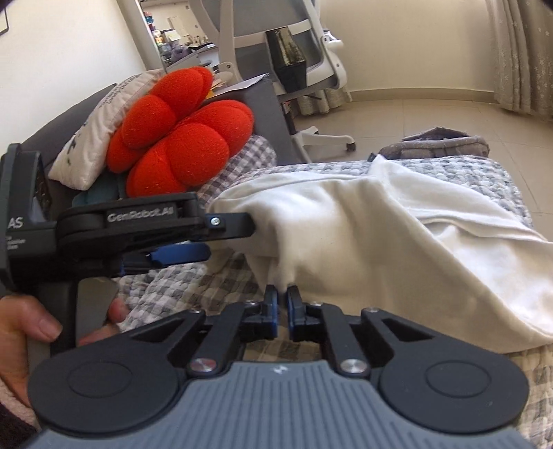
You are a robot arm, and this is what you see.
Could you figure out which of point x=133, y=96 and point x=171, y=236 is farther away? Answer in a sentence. Point x=133, y=96, it's more distant.
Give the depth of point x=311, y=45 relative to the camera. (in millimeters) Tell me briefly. Somewhere near 835 mm.
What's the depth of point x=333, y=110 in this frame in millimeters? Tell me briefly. Approximately 1822 mm.
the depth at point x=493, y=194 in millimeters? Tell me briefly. Looks like 252 mm.
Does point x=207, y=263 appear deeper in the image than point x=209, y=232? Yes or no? Yes
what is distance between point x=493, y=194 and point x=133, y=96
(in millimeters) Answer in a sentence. It comes to 773 mm.
